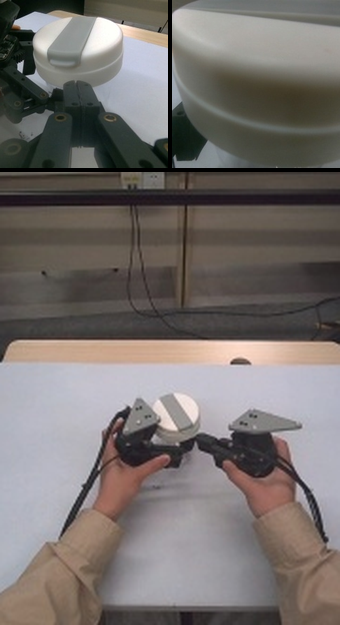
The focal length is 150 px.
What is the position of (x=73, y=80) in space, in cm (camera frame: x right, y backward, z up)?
(-0.8, -10.2, 0.3)

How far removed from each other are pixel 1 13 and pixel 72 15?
0.473 meters

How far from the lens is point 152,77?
0.262 metres

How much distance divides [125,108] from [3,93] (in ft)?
0.531

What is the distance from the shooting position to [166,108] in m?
0.217

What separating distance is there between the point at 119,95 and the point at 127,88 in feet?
0.069

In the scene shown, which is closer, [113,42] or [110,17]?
[113,42]

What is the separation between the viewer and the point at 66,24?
14.6cm

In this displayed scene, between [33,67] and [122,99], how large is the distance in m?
0.133

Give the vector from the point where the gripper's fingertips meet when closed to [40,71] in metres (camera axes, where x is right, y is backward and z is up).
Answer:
(-0.027, -0.005, 0.017)

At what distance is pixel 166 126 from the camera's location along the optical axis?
19.8cm

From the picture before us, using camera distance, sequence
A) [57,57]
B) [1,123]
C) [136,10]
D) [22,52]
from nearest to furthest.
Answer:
1. [57,57]
2. [22,52]
3. [1,123]
4. [136,10]

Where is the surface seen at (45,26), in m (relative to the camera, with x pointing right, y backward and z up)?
(-0.038, -0.145, 0.056)

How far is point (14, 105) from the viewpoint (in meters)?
0.104

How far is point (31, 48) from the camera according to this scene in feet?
0.543

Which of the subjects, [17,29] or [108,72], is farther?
[17,29]

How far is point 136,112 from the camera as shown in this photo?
21.3cm

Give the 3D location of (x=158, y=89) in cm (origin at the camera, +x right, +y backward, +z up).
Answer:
(10.9, -24.3, -0.8)

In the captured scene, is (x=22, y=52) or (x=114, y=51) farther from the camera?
(x=22, y=52)

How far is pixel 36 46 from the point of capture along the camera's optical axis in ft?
0.398

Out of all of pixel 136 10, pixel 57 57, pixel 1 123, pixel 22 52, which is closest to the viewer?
pixel 57 57

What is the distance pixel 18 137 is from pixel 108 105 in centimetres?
12.8

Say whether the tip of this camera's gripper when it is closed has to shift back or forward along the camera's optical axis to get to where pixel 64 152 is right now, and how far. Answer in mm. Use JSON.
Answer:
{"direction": "back", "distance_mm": 63}

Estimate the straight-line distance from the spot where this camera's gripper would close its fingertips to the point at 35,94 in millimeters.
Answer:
31

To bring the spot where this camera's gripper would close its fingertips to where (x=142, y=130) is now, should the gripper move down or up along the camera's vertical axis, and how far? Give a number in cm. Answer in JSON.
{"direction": "down", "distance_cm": 4.9}

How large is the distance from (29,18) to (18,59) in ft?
1.277

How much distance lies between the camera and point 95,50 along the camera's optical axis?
11.3 cm
